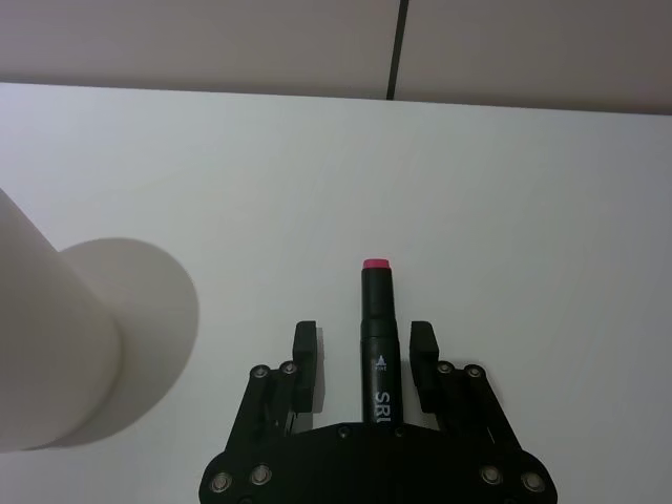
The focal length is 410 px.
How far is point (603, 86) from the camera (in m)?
0.247
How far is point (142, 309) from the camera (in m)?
0.178
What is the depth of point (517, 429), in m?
0.157
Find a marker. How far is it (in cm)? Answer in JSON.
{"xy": [381, 362], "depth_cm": 14.7}
